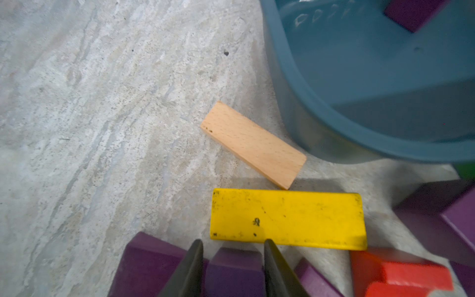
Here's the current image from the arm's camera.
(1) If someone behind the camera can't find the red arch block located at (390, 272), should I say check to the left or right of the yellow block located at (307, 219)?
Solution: Right.
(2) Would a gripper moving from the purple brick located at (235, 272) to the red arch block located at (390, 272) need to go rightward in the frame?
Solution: Yes.
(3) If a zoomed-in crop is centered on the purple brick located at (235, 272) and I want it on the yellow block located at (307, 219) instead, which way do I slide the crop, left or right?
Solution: Right.
